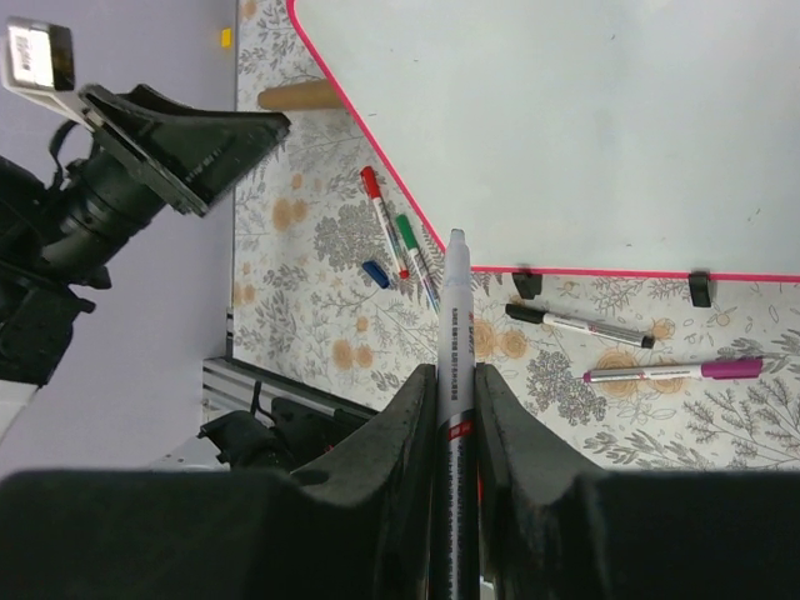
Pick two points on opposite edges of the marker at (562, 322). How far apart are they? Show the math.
Physical size ≈ 13.9 cm
Edge pixels: (507, 310), (654, 343)
Size in the image = √((654 − 507)² + (343 − 310)²) = 151 px
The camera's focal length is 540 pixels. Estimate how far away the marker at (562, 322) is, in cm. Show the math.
Distance from the camera = focal length × physical size ÷ size in the image = 540 × 13.9 ÷ 151 = 49.7 cm
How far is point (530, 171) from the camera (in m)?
0.393
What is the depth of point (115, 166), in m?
0.380
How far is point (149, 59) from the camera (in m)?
0.780
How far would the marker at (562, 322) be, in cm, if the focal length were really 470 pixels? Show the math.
Distance from the camera = focal length × physical size ÷ size in the image = 470 × 13.9 ÷ 151 = 43.3 cm
